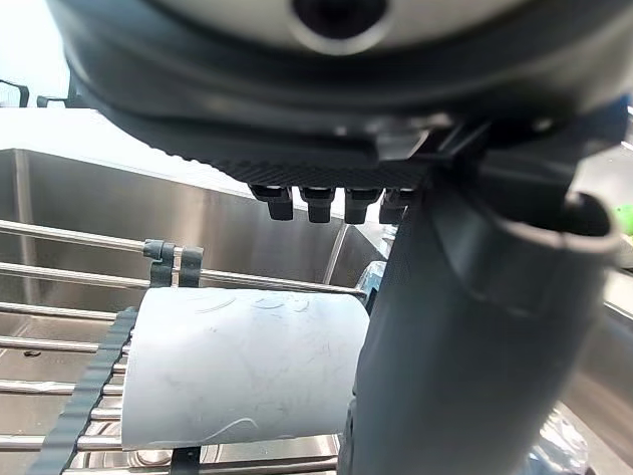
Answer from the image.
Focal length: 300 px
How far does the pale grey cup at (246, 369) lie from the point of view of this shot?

It's 0.140 m away.

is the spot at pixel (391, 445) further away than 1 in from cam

Yes.

